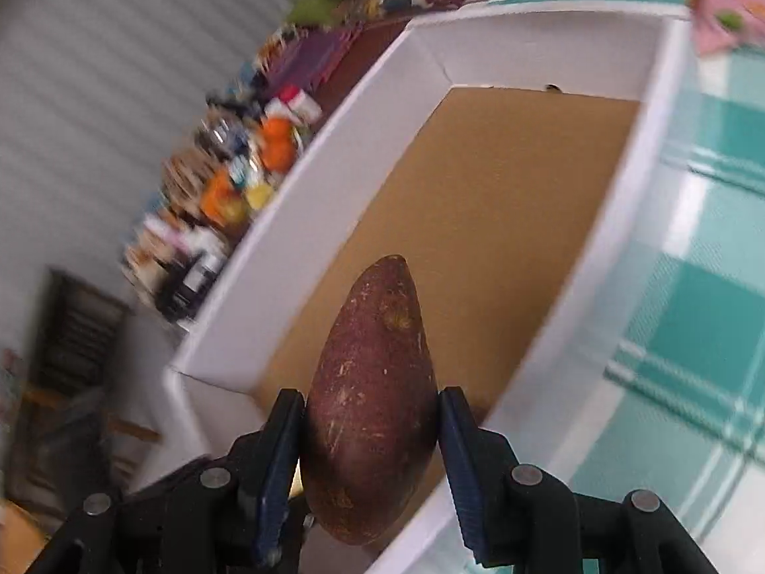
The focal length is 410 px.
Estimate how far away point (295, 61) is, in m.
1.092
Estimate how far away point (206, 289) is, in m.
0.686
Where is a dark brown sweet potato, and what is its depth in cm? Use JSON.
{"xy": [370, 432], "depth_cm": 10.0}
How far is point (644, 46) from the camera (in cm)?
22.1
